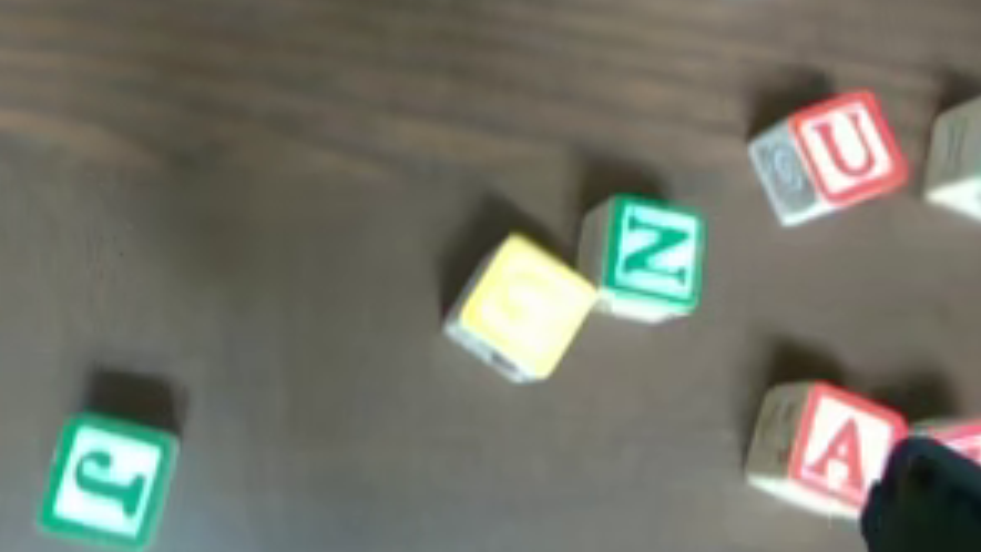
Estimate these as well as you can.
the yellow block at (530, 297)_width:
0.031 m
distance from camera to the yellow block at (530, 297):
0.309 m
